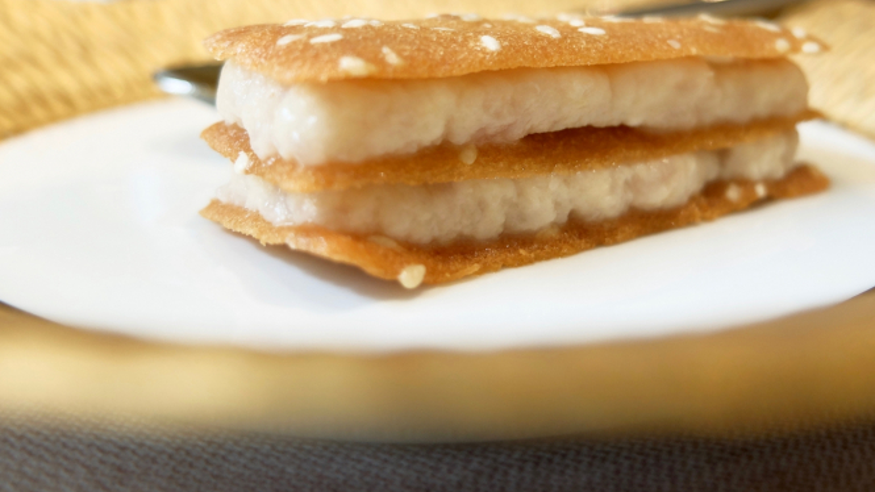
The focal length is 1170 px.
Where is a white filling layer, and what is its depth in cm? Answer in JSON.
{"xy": [500, 105], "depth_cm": 14.3}
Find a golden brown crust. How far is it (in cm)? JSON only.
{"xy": [512, 245], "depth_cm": 14.6}
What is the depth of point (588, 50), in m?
0.146
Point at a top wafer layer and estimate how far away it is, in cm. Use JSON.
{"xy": [490, 46], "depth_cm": 13.9}
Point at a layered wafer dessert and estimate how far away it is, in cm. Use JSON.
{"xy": [498, 136], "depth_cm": 14.6}
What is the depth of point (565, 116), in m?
0.150
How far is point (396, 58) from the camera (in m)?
0.132
